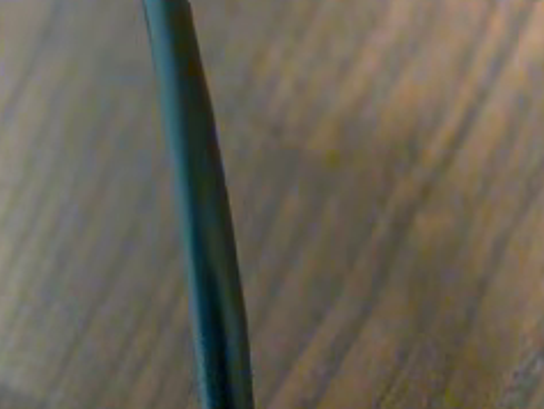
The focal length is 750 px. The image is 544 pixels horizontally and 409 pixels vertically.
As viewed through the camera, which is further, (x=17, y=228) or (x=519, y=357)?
(x=17, y=228)

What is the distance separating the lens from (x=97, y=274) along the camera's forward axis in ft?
0.433

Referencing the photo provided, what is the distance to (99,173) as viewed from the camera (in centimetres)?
13.5

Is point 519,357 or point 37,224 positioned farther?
point 37,224

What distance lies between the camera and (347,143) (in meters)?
0.119

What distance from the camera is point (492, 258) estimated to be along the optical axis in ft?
0.360

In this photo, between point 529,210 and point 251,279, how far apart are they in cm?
4.3

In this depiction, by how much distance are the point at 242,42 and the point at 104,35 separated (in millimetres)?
28

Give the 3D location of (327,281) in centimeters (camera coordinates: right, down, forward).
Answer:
(0.8, 1.2, 11.7)

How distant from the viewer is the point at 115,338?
0.129 m

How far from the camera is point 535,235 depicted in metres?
0.108

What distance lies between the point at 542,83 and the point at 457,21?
16mm

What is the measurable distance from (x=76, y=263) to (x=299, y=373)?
0.046 m

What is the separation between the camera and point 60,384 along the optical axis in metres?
0.132

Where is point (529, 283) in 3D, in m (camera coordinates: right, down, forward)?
(0.036, 0.011, 0.108)

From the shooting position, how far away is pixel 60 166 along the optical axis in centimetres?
13.8

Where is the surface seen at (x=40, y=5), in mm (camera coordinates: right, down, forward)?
(-45, -38, 144)

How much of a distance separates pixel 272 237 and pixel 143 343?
0.030m

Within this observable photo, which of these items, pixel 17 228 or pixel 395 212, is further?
pixel 17 228

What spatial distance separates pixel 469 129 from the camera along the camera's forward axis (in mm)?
113

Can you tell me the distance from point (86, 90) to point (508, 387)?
0.290 ft
